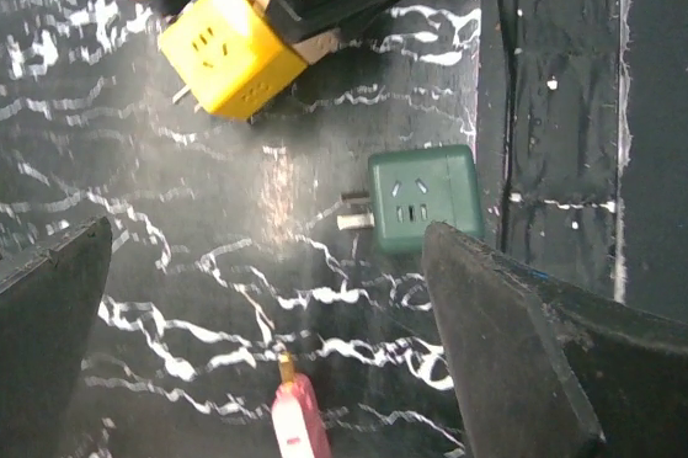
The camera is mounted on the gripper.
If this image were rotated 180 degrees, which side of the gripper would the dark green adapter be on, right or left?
Left.

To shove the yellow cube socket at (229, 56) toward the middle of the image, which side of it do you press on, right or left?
Left.

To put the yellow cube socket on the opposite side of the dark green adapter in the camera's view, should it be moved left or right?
Right.

